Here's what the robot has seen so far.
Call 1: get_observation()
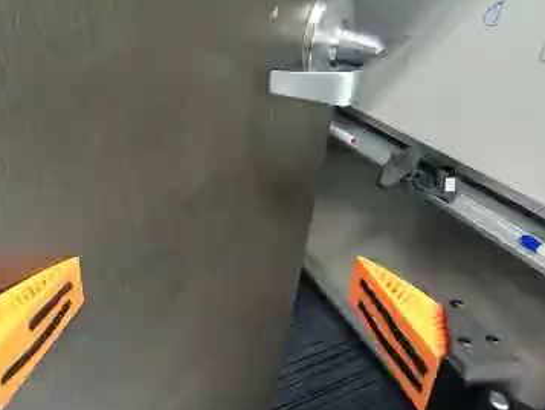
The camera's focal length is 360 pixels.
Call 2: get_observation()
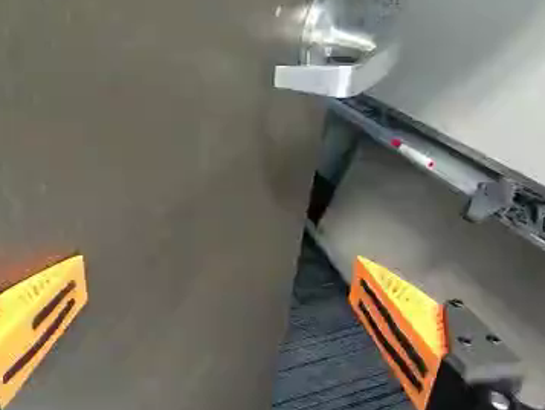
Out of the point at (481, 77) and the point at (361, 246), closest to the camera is the point at (481, 77).
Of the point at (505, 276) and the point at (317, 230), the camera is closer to the point at (505, 276).
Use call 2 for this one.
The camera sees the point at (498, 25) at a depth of 29.6 inches.
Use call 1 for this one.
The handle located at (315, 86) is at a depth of 10.5 inches.
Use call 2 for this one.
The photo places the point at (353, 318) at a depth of 53.5 inches.
